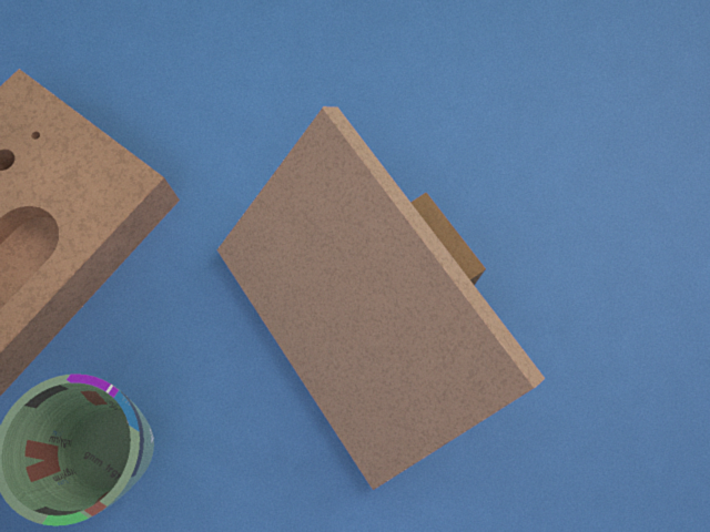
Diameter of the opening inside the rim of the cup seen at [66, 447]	5 cm
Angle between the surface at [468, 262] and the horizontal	0 deg
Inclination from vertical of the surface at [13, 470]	7 deg
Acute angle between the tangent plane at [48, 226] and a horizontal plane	0 deg
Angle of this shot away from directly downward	17 deg
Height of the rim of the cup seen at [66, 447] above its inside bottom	5 cm
